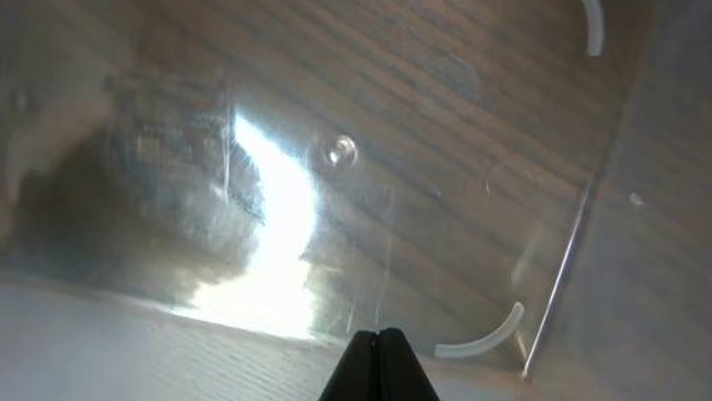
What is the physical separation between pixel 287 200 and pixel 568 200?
10.0cm

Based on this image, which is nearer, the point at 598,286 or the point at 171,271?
the point at 598,286

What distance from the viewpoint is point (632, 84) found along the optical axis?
0.469 feet

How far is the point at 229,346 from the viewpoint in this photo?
0.20m

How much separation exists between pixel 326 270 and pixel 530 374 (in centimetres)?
9.1

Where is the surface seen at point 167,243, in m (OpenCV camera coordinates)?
(-0.075, 0.017, 0.187)

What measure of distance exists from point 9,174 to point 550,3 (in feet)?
0.69

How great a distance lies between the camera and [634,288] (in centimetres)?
16.4

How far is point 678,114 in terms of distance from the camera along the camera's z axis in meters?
0.14

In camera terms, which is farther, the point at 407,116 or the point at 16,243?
the point at 16,243

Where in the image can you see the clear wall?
[87, 368]

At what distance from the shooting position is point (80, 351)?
8.37 inches

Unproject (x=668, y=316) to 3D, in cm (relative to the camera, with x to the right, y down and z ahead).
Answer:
(11.5, 4.2, 16.5)

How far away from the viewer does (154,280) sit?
0.19 metres

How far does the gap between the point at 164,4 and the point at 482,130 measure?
0.12 meters

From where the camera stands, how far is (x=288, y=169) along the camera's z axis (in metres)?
0.17

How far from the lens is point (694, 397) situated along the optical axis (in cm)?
17.4

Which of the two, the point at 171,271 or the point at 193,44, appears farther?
the point at 171,271
